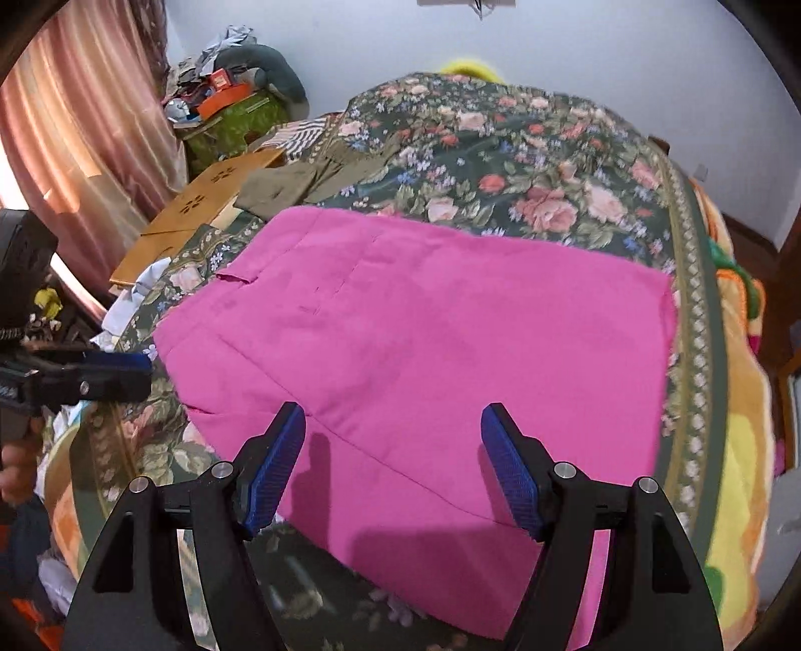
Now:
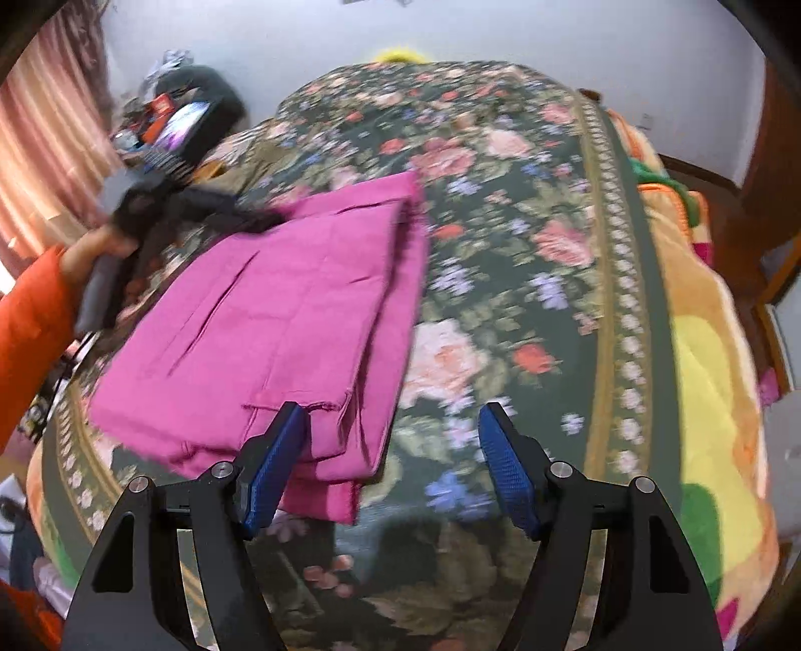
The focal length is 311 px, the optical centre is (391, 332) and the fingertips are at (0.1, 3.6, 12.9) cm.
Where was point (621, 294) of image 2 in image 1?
[694, 392]
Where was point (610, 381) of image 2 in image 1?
[675, 479]
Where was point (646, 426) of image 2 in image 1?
[692, 519]
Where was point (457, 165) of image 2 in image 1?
[559, 220]
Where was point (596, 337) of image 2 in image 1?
[673, 437]
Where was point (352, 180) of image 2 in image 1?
[449, 214]
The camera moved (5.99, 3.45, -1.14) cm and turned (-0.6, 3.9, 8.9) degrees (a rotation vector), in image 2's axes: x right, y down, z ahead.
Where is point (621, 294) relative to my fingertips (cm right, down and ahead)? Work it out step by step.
Same point in image 1: (694, 392)
Lens distortion: too large to triangulate
Depth by eye ~ 16.6 cm
Right of the camera ~ 15.4 cm
Down from the camera ~ -2.6 cm
Offset = (right, down, depth) - fingertips = (15.4, -2.6, 16.6) - (0.1, 3.6, 12.9) = (15.3, -6.2, 3.7) cm
Between the fingers? no
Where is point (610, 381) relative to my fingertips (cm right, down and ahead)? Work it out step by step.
Same point in image 1: (675, 479)
Lens distortion: too large to triangulate
Depth by eye ~ 13.6 cm
Right of the camera ~ 11.8 cm
Down from the camera ~ 2.7 cm
Offset = (right, down, depth) - fingertips = (11.8, 2.7, 13.6) - (0.1, 3.6, 12.9) = (11.7, -0.9, 0.7) cm
Between the fingers? no
